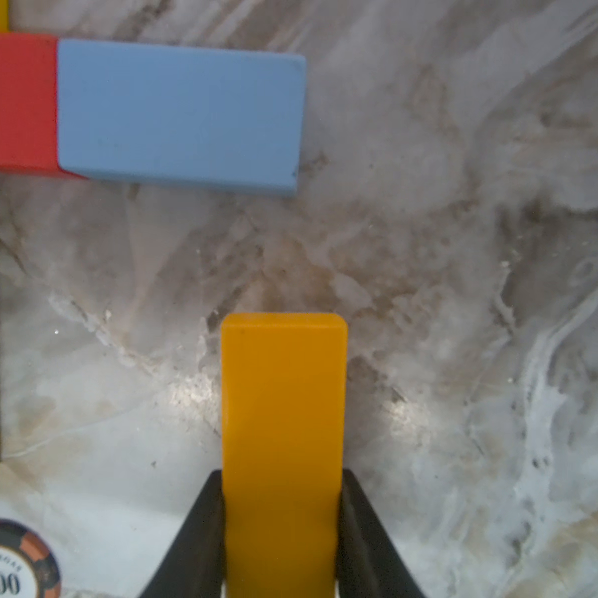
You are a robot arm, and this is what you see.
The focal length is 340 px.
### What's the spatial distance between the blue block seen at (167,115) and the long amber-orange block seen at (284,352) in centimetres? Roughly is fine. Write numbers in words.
six centimetres

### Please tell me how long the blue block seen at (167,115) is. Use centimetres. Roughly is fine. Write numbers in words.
six centimetres

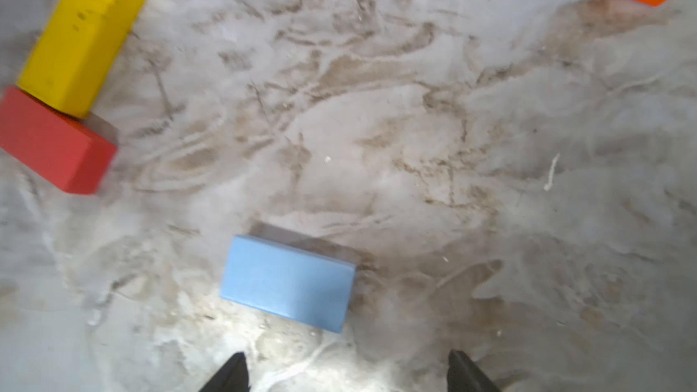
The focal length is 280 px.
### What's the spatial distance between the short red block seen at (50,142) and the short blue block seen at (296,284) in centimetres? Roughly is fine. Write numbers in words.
fourteen centimetres

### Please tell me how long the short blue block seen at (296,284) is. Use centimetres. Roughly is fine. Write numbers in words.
six centimetres

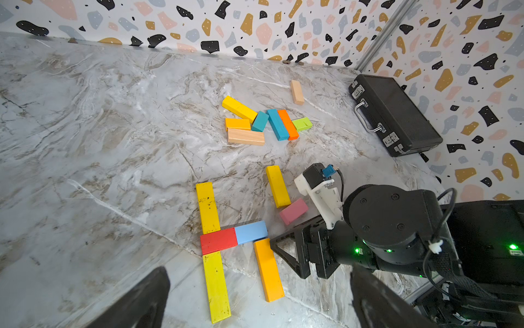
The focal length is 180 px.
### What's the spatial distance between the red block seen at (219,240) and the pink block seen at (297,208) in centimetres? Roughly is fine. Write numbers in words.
seventeen centimetres

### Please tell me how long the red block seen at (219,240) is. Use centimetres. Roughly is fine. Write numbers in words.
six centimetres

